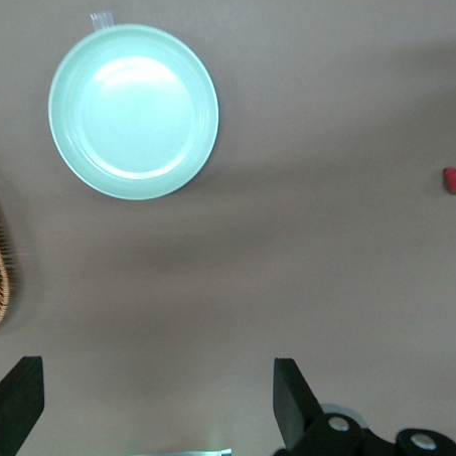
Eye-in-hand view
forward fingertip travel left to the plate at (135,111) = 32cm
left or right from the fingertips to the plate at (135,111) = left
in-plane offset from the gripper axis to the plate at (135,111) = 5cm to the left / 16cm up
